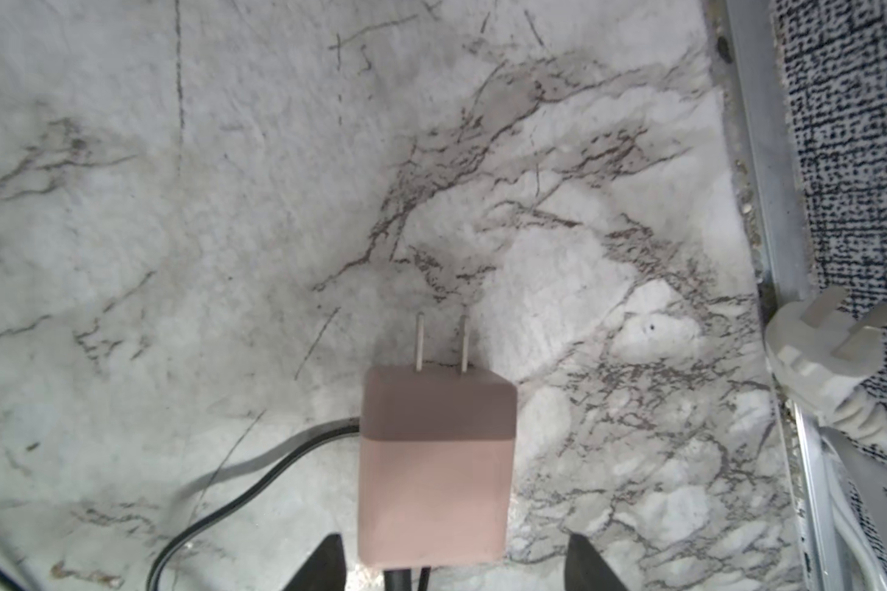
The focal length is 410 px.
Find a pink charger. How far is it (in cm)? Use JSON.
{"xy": [435, 470], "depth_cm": 10.4}
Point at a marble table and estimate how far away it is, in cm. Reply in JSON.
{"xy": [141, 197], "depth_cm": 10.6}
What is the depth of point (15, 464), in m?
0.113
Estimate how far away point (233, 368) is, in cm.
12.0
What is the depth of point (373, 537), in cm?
10.3
